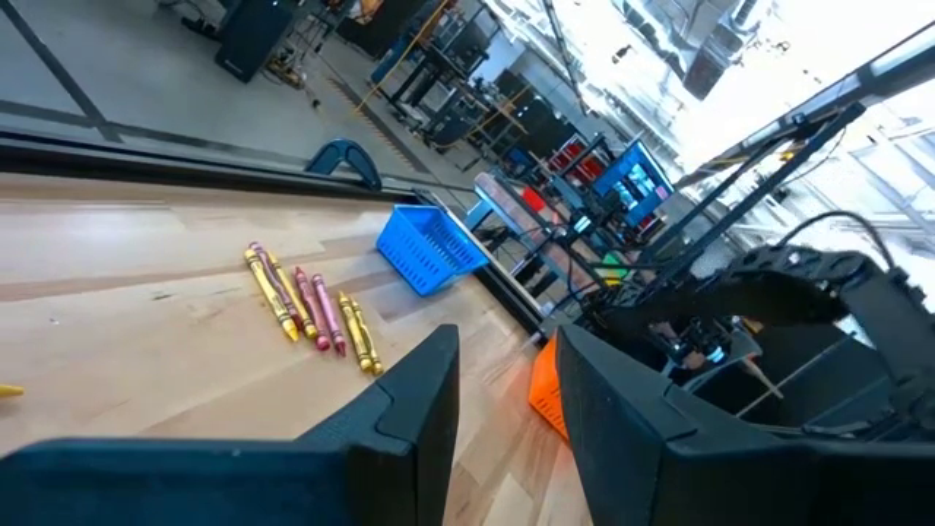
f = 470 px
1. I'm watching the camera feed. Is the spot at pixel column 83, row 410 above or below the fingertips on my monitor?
The spot at pixel column 83, row 410 appears below the fingertips in the photo.
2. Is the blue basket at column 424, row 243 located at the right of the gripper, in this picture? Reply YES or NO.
NO.
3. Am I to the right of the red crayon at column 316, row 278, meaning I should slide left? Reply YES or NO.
YES.
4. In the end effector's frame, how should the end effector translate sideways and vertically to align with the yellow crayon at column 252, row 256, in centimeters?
Move the gripper 18.7 cm left and 6.6 cm down.
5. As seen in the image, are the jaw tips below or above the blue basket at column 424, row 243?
The jaw tips appear below the blue basket at column 424, row 243 in the image.
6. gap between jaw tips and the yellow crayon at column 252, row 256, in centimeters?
About 32.9 cm straight-line.
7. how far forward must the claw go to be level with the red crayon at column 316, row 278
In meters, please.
0.296 m along the approach axis.
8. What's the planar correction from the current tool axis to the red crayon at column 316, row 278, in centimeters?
The in-plane displacement from the gripper axis to the red crayon at column 316, row 278 amounts to 14.9 cm left and 9.8 cm down.
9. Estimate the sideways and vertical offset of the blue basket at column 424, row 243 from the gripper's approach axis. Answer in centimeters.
To line the gripper up with the blue basket at column 424, row 243 in its own frame, it should move 6.5 cm left and 10.5 cm down.
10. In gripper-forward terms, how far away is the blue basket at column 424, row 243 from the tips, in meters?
Around 0.427 m forward.
